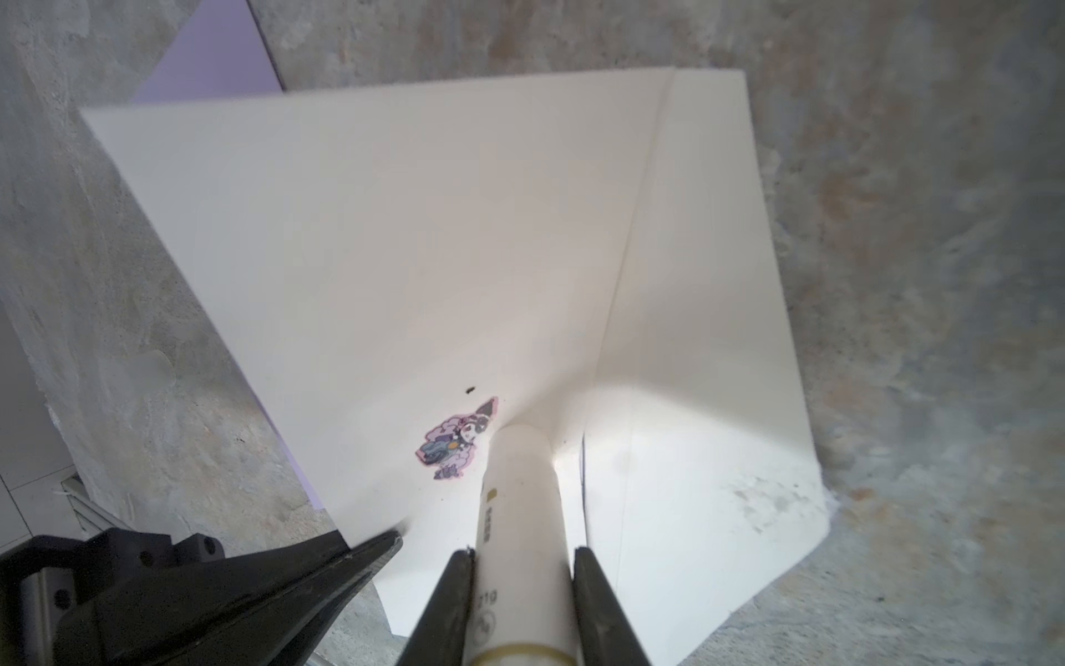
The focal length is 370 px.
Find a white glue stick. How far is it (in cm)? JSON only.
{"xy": [523, 620], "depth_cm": 7.0}
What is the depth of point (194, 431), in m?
0.281
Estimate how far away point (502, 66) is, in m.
0.113
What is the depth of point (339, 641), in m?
0.287
